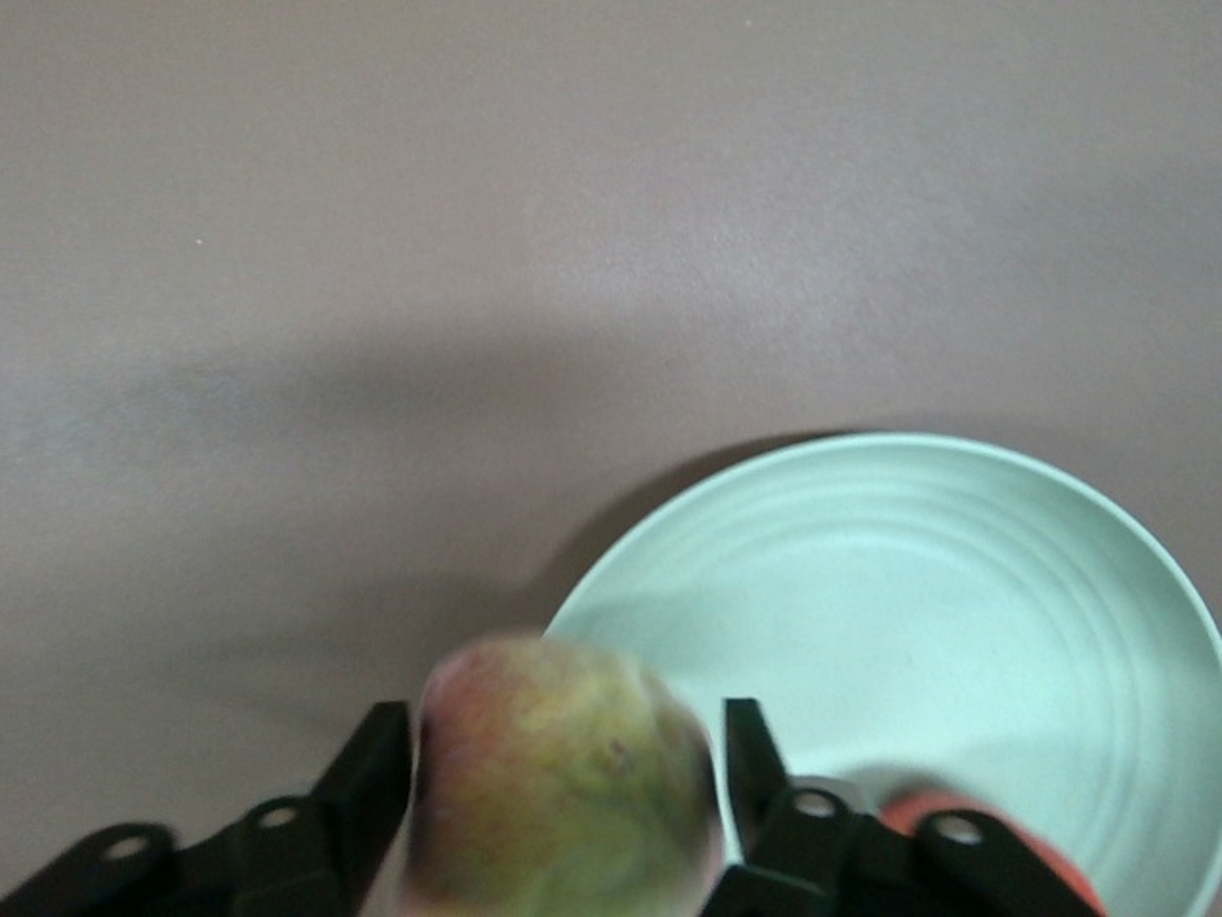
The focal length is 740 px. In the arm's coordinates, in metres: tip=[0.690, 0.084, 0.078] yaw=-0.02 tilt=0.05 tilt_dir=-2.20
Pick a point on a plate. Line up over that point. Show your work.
Plate: at (940, 612)
Going straight down, the gripper lands at: (566, 730)
Offset right in the picture ~ 0.110 m
Offset up in the picture ~ 0.002 m
Picture right, in the arm's axes = (cos(yaw), sin(yaw)) = (cos(-0.02), sin(-0.02)) = (1.000, -0.020)
Picture up, in the arm's axes = (-sin(yaw), cos(yaw)) = (0.020, 1.000)
Move = offset right * picture right + offset up * picture up = 0.110 * (1.000, -0.020) + 0.002 * (0.020, 1.000) = (0.110, 0.000) m
Goal = tip + move = (0.690, 0.084) + (0.110, 0.000) = (0.800, 0.084) m
Distance to move = sqrt(0.110**2 + 0.000**2) = 0.110 m
Lined up already (within 0.02 m)? 0.110 >= 0.02, so no
